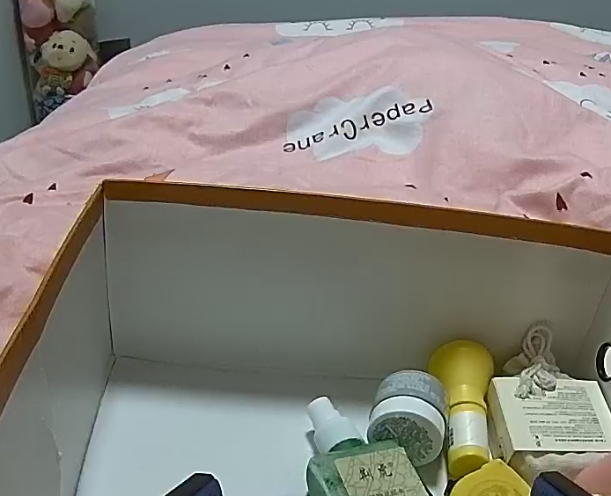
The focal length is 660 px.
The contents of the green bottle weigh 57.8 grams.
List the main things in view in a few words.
Open box, green bottle, jars, yellow bottle, cream carton, pink bedding, plush toys
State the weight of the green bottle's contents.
The green bottle's contents weigh 57.8 grams.
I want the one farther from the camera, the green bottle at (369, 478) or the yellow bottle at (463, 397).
The yellow bottle.
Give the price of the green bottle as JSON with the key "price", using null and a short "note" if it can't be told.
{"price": null, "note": "The price can't be told from the photo."}
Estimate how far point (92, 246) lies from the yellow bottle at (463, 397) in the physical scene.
Approx. 209 mm.
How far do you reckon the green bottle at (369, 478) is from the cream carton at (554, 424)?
Approx. 112 mm.
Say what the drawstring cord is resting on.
The drawstring cord is resting on a cream carton.
